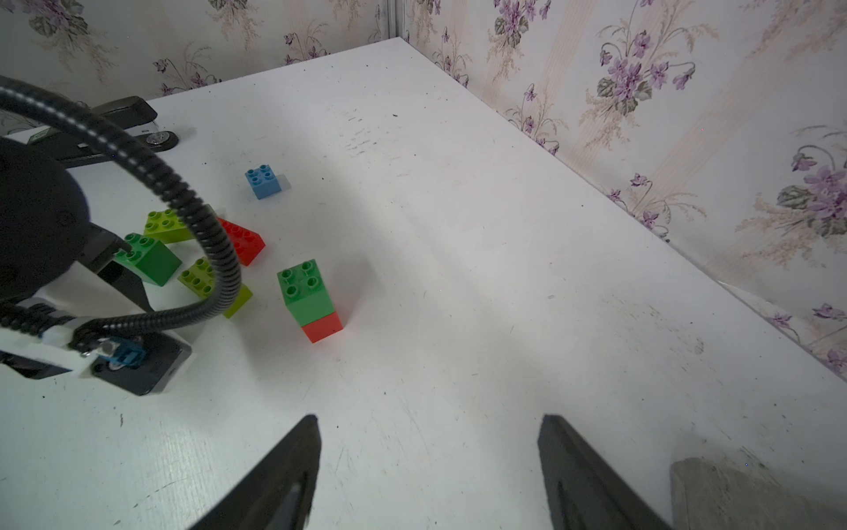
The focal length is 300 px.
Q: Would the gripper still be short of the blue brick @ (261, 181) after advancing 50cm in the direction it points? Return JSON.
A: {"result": false}
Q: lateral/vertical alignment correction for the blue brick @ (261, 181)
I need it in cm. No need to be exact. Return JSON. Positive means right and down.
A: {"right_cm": -22, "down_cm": 0}
